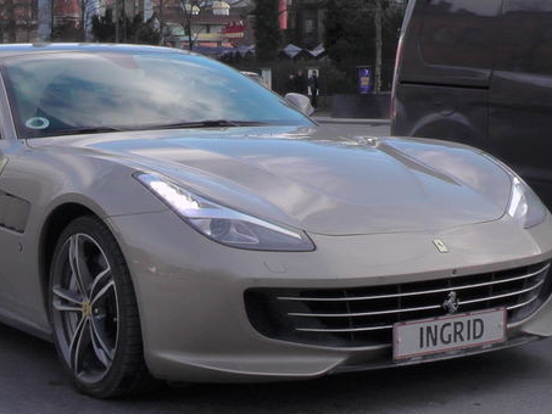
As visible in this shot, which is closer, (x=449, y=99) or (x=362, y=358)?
(x=362, y=358)

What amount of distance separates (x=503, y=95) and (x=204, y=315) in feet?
11.6

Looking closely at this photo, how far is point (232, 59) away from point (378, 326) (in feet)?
171

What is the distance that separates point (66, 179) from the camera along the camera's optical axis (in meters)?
4.02

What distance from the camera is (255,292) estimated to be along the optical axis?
3.53 metres

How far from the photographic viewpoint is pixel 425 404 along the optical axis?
12.4ft

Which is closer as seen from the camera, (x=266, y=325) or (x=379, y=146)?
(x=266, y=325)

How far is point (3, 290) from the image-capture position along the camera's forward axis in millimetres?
4469

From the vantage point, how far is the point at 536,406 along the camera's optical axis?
377cm

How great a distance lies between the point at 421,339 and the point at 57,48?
2.44 meters

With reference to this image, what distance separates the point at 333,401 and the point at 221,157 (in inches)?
38.6

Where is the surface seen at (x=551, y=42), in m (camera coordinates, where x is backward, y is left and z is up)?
(-6.33, -1.55, 0.93)

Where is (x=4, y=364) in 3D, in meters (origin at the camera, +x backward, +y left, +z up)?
(-4.49, 1.10, -0.64)

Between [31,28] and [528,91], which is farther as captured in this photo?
[31,28]

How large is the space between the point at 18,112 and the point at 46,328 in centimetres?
99

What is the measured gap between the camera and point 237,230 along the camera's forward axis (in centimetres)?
360

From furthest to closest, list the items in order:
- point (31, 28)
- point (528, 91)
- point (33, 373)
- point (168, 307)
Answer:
point (31, 28), point (528, 91), point (33, 373), point (168, 307)

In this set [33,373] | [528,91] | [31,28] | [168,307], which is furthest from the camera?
[31,28]

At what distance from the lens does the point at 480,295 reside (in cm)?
382

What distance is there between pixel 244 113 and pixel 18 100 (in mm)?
1007

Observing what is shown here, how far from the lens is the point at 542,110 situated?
6326mm

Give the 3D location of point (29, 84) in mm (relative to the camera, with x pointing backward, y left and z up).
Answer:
(-4830, 1066, 530)

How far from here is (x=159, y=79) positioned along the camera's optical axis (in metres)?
5.06
